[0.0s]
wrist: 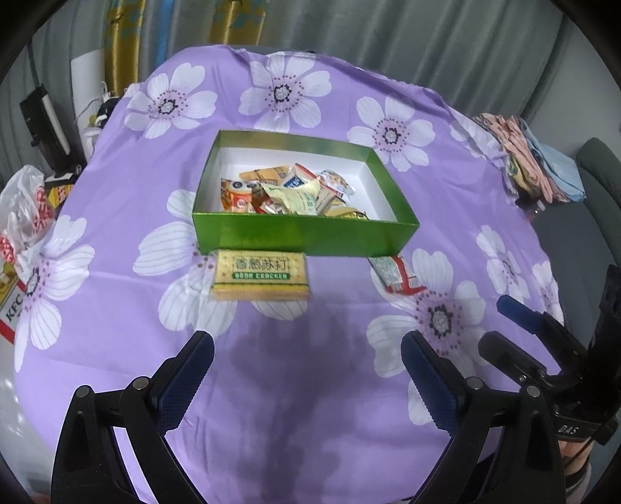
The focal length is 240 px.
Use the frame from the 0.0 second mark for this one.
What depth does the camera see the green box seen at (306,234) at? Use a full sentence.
The z-distance from the camera to the green box seen at (306,234) is 26.7 cm.
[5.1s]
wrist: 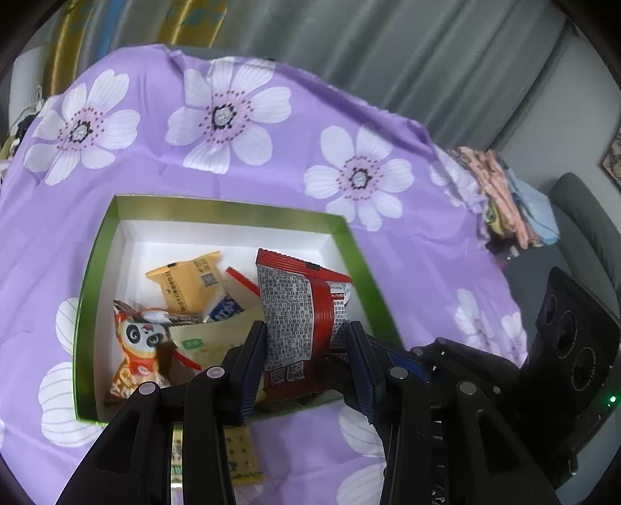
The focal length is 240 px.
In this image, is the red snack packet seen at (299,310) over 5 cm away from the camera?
yes
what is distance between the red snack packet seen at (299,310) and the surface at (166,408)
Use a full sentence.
The segment joining the red snack packet seen at (299,310) and the surface at (166,408) has a length of 7.8 cm.
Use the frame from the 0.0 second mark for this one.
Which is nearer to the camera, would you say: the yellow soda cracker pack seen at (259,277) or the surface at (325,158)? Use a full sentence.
Depth-wise, of the yellow soda cracker pack seen at (259,277) and the surface at (325,158), the nearer is the yellow soda cracker pack seen at (259,277).
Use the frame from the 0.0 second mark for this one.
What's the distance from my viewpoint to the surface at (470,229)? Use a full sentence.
The distance between the lens and the surface at (470,229) is 44.4 cm.
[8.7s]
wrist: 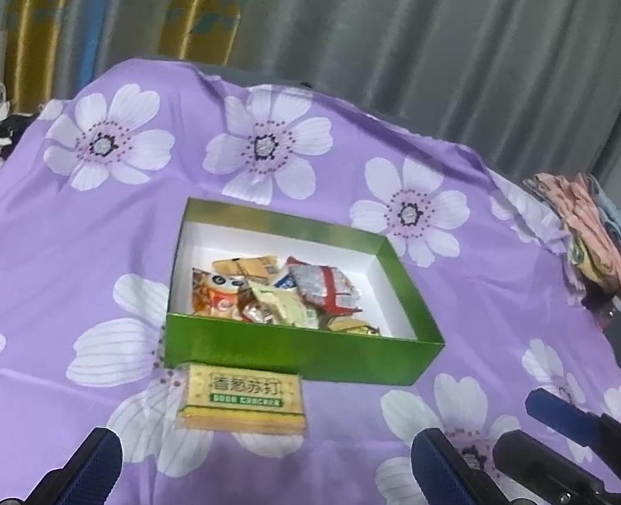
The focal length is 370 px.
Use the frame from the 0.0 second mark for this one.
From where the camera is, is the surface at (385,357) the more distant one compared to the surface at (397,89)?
no
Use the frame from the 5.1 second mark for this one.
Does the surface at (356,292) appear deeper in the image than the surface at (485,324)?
no
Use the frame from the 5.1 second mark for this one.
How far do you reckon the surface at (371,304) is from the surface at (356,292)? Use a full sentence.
The real-world distance between the surface at (371,304) and the surface at (356,292) is approximately 2.9 cm.
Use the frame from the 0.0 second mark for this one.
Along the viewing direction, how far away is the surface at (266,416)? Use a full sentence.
Relative to the camera, the surface at (266,416) sits at a depth of 18.1 cm.
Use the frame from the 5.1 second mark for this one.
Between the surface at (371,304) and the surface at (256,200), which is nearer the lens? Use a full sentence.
Of the surface at (371,304) and the surface at (256,200), the one nearer the lens is the surface at (371,304).
